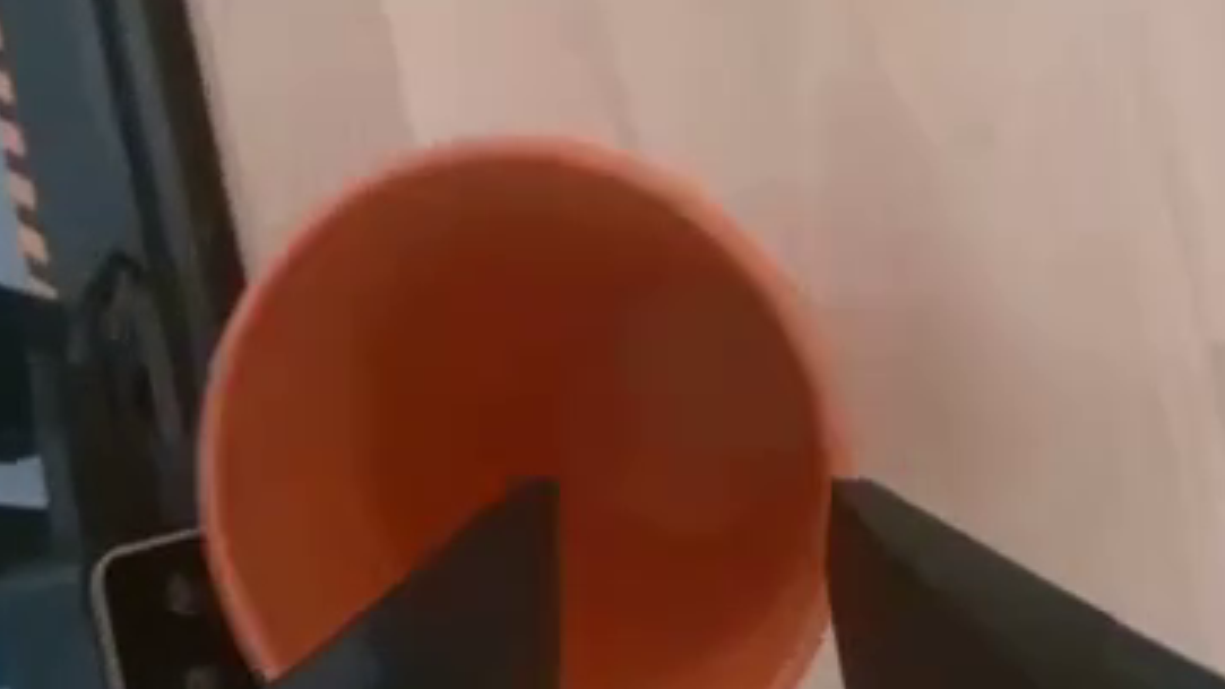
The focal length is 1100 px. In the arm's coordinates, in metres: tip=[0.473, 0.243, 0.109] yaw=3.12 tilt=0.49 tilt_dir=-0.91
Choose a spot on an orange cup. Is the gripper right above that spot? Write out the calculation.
Orange cup: at (520, 320)
Going straight down, the gripper lands at: (838, 460)
Error right in the picture ≈ -0.036 m
Error up in the picture ≈ 0.023 m
Picture right, in the arm's axes = (cos(yaw), sin(yaw)) = (cos(3.12), sin(3.12)) = (-1.000, 0.022)
Picture up, in the arm's axes = (-sin(yaw), cos(yaw)) = (-0.022, -1.000)
Move = error right × picture right + error up × picture up = -0.036 × (-1.000, 0.022) + 0.023 × (-0.022, -1.000) = (0.035, -0.024) m
Target = tip + move = (0.473, 0.243) + (0.035, -0.024) = (0.508, 0.219) m
Distance to move = √(0.035² + (-0.024)²) = 0.042 m
Lined up (within 0.02 m)? 0.042 ≥ 0.02, so no
